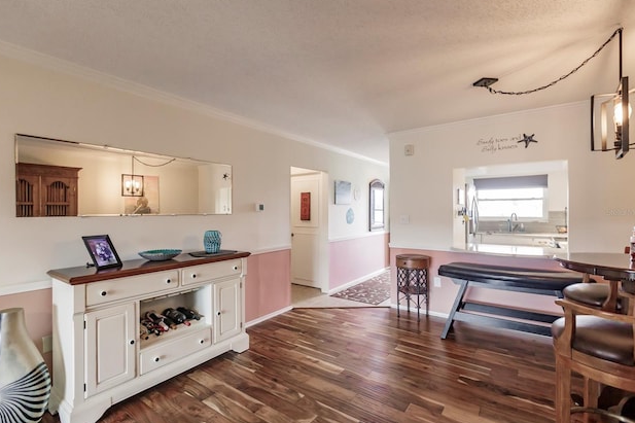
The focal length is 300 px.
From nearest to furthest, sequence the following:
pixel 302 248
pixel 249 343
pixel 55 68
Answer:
pixel 55 68
pixel 249 343
pixel 302 248

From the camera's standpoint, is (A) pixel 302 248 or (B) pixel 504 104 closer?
(B) pixel 504 104

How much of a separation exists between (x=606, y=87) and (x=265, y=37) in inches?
117

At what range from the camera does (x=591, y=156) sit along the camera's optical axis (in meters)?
3.00

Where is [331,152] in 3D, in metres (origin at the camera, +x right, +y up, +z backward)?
(0.24, 0.97, -4.92)

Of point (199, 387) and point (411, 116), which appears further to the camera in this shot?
point (411, 116)

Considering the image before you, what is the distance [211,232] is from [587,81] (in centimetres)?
353

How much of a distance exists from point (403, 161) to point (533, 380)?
270 cm

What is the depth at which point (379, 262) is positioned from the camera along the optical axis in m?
6.50

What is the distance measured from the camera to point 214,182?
10.2 feet

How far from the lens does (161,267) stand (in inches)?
87.7

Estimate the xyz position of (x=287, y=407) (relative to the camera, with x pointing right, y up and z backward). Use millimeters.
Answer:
(-206, -1351, -2048)

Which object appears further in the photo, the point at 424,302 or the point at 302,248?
the point at 302,248

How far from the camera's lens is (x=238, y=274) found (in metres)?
2.89

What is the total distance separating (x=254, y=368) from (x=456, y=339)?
208 centimetres

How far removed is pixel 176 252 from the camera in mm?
2535

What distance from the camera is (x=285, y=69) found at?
2.24 meters

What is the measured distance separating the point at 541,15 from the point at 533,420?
2405mm

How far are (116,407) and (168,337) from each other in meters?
0.52

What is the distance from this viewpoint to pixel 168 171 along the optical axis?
8.89 ft

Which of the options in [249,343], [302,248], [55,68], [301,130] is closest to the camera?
[55,68]

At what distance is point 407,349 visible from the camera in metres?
2.89

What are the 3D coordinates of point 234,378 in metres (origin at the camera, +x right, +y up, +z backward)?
(-0.68, -1.35, -2.40)
